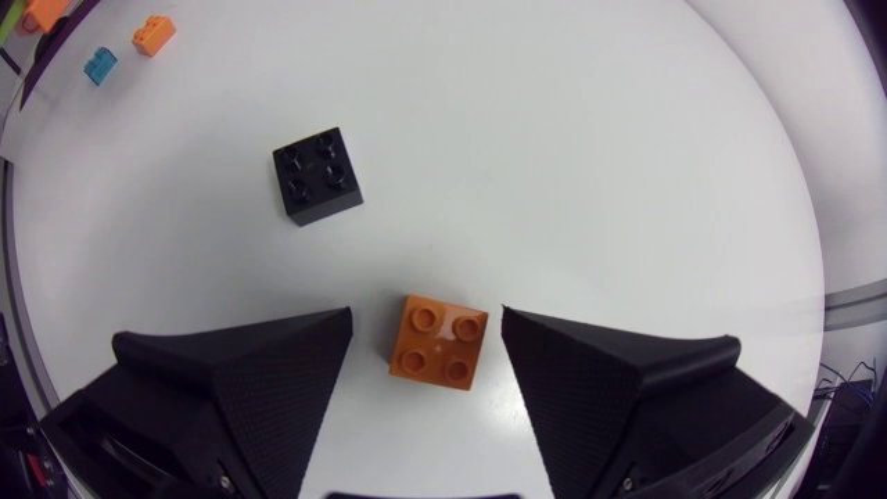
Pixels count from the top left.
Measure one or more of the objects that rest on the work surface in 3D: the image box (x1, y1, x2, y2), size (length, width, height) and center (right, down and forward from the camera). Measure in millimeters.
- black toy brick: [273, 128, 363, 226]; [34, 31, 22]; [-53, -29, 125] mm

